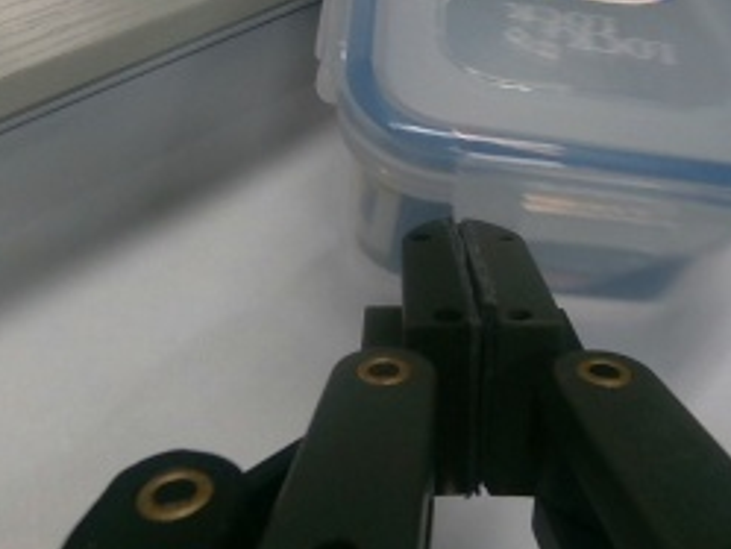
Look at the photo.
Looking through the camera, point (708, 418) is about 134 mm away.
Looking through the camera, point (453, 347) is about 82 mm away.
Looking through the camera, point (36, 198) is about 149 mm away.
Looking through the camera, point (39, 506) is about 114 mm away.
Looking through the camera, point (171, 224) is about 149 mm away.
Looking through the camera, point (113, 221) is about 148 mm away.
